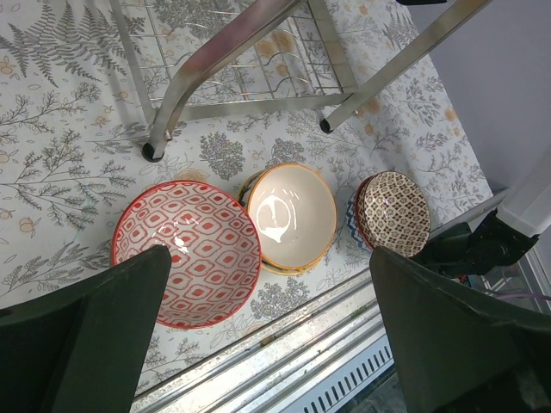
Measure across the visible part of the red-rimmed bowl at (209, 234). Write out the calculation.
Physical size ≈ 11.8 cm
Opposite edges: (144, 192), (236, 311)
Size in the image = √((236 - 144)² + (311 - 192)²) = 150 px
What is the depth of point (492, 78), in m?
0.690
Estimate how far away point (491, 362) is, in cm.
6.8
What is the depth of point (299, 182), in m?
0.371
